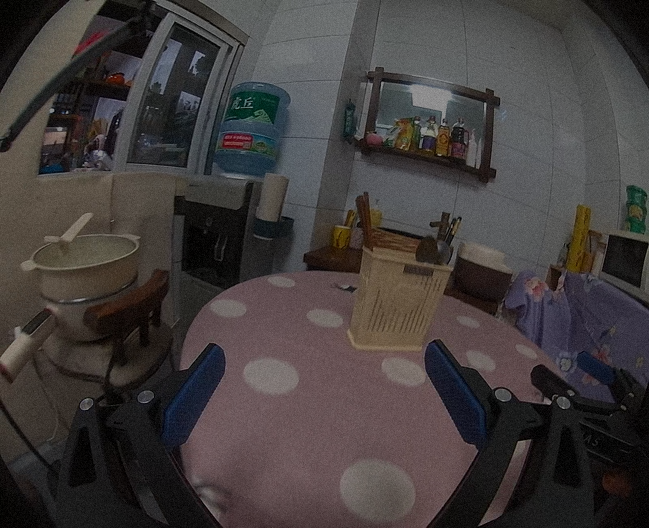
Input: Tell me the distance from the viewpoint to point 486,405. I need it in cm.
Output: 5.9 cm
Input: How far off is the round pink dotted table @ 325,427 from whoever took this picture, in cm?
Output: 22.5 cm
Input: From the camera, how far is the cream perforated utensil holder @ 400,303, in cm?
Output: 36.7 cm
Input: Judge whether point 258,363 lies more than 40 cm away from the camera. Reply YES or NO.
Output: NO
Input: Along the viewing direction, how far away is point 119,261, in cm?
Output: 36.4 cm
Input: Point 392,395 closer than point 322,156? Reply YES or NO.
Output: YES
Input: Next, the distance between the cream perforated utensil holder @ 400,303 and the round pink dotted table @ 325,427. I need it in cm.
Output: 21.6 cm
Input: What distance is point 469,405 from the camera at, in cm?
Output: 6.4 cm
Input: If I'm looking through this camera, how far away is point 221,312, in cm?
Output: 41.8 cm
